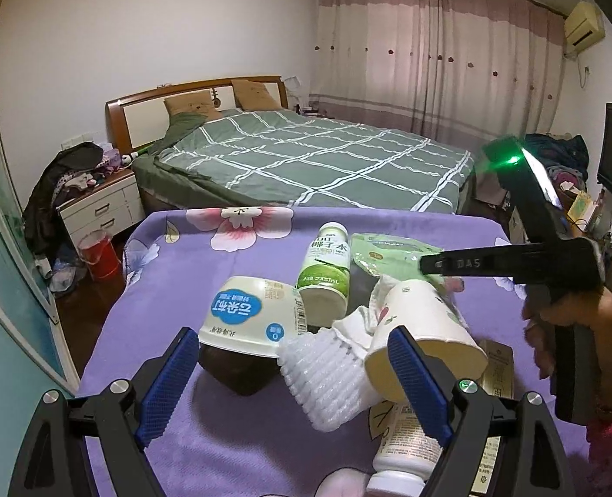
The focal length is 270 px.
Operator: What's the distance from my viewpoint to pixel (202,155) in metres? Answer in JSON.
Robot: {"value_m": 1.367}
Operator: Is there a purple floral cloth in view? Answer in JSON.
Robot: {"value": true}
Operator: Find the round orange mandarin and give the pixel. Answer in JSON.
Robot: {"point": null}
Operator: How far off is pixel (386,189) from whoever took this picture in metres? Answer in JSON.
Robot: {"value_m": 0.966}
